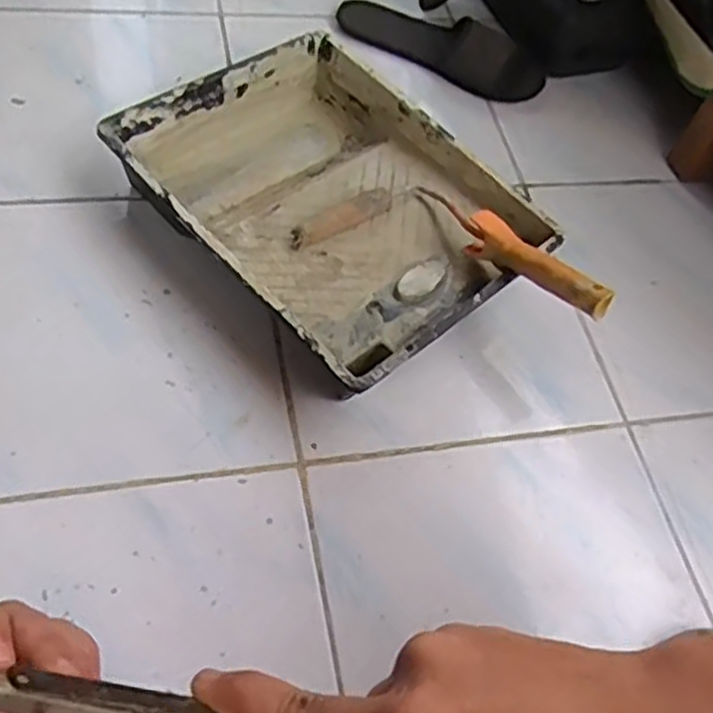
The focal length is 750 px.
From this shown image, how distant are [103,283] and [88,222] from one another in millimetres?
74

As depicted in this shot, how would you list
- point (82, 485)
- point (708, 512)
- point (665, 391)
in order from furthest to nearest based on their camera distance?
point (665, 391), point (708, 512), point (82, 485)

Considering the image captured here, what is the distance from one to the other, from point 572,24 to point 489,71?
4.61 inches

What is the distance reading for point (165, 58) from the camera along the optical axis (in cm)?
87.2

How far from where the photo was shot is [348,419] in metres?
0.635

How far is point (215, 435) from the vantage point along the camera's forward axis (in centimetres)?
60.9

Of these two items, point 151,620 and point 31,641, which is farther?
point 151,620

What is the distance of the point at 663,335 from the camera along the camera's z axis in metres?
0.746

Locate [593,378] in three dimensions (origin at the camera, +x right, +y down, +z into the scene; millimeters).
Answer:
(222, 21, 703)

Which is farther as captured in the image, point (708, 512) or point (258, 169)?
point (258, 169)

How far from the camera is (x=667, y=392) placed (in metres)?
0.714

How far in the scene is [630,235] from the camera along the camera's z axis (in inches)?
31.81

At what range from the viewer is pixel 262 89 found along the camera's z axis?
2.587ft

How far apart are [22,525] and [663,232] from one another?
2.272 ft

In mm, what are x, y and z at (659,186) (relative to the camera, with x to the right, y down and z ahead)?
(343, -192, 847)

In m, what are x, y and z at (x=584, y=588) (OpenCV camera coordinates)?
(0.179, 0.183, 0.591)

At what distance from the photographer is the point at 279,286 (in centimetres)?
65.5

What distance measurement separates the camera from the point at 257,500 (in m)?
0.582

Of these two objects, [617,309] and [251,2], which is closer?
[617,309]

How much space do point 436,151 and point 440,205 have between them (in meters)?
0.066

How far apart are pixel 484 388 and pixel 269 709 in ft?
1.557

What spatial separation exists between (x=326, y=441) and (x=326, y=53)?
44.2 cm

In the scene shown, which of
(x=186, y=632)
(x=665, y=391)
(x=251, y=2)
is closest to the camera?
(x=186, y=632)
